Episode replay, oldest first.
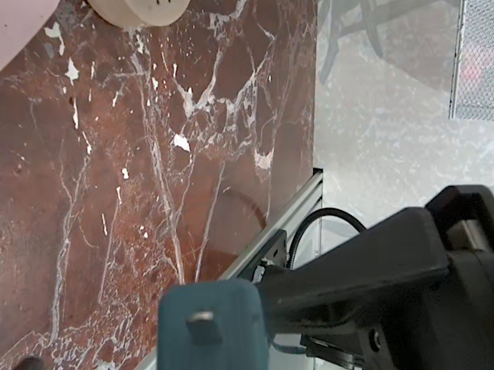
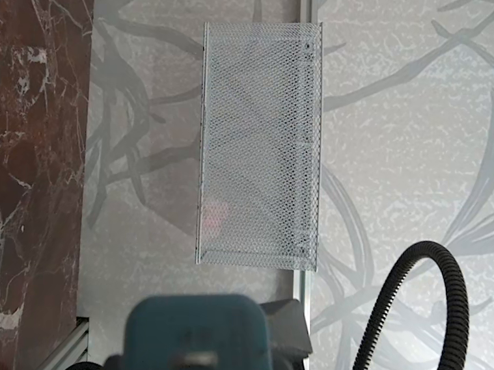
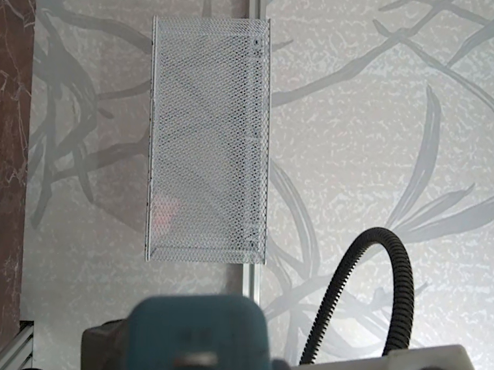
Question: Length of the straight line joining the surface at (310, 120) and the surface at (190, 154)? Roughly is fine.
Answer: 225 mm

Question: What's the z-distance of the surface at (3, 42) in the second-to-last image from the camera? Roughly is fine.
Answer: 427 mm

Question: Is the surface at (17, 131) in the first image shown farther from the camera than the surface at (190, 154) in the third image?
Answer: nope

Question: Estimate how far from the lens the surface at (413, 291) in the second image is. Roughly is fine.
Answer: 787 mm

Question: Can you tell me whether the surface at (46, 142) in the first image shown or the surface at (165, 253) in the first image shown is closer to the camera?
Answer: the surface at (46, 142) in the first image shown

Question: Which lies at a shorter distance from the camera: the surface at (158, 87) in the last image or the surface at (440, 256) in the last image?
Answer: the surface at (158, 87) in the last image

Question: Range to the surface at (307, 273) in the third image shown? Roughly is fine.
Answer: 797 mm

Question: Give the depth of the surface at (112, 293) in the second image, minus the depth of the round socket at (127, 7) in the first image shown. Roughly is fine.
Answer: 534 mm

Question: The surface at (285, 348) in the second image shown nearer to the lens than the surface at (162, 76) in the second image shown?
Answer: yep

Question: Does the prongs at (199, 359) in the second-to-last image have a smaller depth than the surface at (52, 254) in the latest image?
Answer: yep

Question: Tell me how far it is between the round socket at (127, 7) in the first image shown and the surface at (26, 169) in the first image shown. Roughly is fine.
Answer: 102 mm

